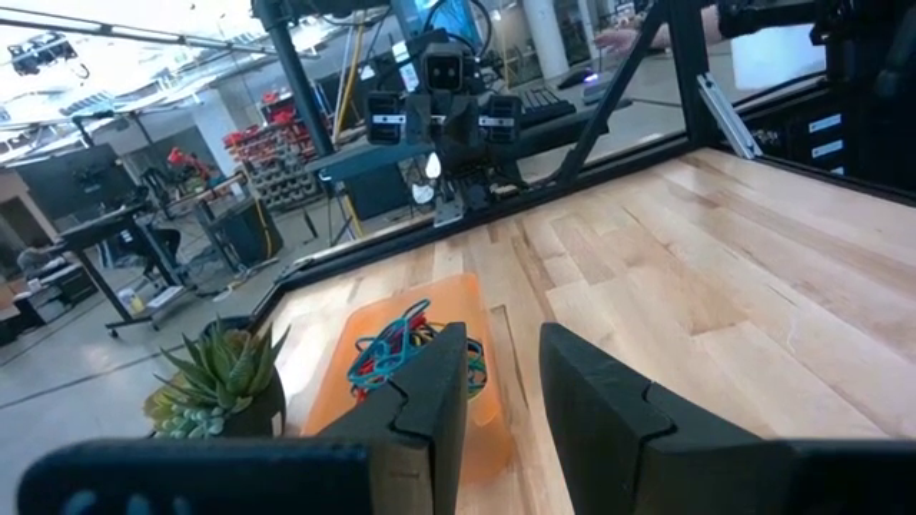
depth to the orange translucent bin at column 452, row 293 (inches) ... 15.6
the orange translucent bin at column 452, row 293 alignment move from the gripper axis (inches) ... 0.7 to the left, 4.2 down
